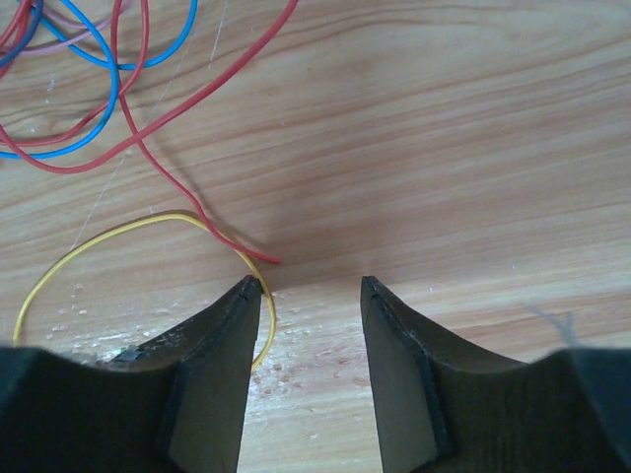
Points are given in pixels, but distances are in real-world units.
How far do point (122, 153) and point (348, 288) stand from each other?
10.0cm

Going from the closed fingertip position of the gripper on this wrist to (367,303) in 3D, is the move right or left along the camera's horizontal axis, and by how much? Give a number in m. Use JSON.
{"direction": "right", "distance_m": 0.025}

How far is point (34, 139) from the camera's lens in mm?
138

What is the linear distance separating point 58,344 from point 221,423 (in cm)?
11.1

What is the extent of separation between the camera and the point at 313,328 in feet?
0.522

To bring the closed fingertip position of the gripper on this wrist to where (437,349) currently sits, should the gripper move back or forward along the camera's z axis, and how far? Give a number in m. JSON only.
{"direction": "back", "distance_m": 0.069}

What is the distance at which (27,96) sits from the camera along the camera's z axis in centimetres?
13.5

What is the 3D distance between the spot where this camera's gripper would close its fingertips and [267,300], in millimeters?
15

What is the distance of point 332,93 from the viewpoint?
0.448 ft

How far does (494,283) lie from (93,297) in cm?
16.3

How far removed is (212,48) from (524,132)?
11.7 centimetres

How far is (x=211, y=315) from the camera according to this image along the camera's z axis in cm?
10.2

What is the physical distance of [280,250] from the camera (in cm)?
15.1

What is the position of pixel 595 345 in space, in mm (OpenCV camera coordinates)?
(122, 48, 164)

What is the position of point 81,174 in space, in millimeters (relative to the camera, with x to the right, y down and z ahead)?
(-86, -22, 142)

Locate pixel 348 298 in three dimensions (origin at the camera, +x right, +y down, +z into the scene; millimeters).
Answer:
(15, 26, 156)

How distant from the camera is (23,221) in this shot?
14.5 centimetres

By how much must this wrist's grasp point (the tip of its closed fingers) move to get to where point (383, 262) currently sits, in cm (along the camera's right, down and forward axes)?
(3.4, -0.8, 0.4)

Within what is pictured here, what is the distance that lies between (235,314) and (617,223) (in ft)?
0.498

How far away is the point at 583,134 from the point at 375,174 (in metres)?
0.079

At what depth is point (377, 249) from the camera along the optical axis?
0.151 metres

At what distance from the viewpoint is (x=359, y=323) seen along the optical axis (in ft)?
0.522
